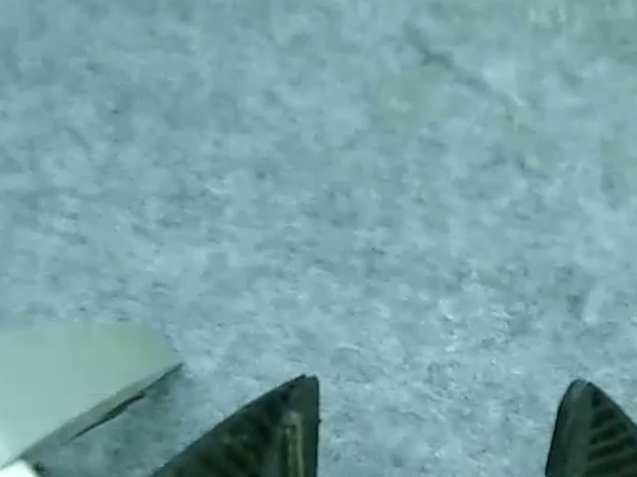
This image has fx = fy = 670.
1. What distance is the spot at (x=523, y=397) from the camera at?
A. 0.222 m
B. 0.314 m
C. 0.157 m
C
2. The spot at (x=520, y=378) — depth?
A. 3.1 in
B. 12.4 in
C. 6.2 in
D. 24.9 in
C
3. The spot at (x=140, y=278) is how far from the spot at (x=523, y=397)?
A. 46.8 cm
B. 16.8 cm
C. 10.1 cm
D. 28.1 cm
C
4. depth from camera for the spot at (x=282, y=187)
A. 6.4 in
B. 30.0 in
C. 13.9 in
A
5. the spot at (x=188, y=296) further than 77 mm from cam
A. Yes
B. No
A
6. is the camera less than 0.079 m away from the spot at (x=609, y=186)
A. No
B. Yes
A
